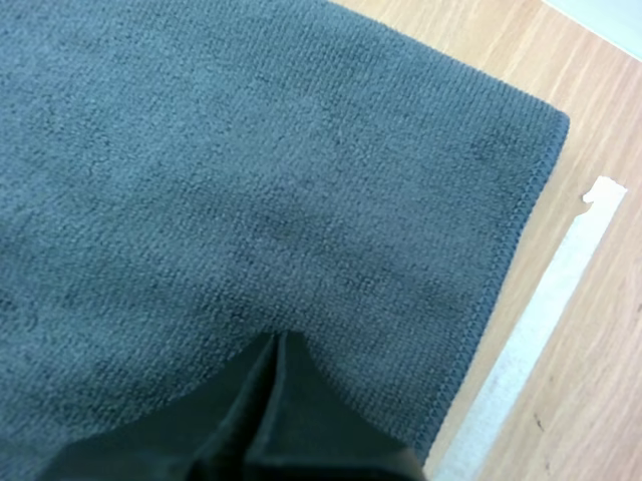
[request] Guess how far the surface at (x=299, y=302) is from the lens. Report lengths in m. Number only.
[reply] 0.117
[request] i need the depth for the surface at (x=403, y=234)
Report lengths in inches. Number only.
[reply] 4.8
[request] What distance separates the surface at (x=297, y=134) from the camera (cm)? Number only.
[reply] 12.7
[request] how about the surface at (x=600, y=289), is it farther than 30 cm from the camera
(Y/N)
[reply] N
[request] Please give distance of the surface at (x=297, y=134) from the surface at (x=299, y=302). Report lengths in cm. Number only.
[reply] 5.4
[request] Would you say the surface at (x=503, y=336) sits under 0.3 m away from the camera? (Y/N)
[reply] Y
